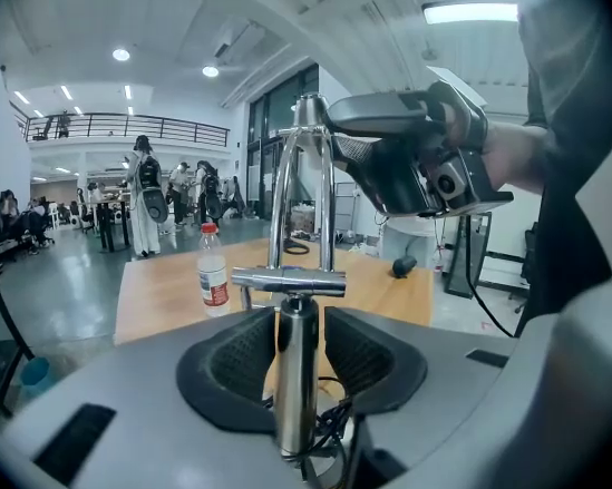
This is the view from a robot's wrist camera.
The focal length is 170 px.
When you look at this picture and think about how far things are from the camera, which would you say is nearer, point (146, 178) or point (185, 124)?
=> Point (146, 178) is the nearer one.
When you look at this picture and think about how far things are from the camera, which would you say is nearer, point (362, 117) or point (275, 96)?
=> Point (362, 117) is the nearer one.
When you look at this picture and think about how far things are from the camera, which would you say is nearer, point (405, 86) or point (408, 179)?
=> Point (408, 179) is the nearer one.
Depth estimate for point (439, 279), please.
=> Somewhere near 213 centimetres.
distance from point (362, 117) to point (275, 96)?
=> That's roughly 625 centimetres.
Determine the distance from point (439, 279) to point (408, 179).
=> Straight line: 280 centimetres.
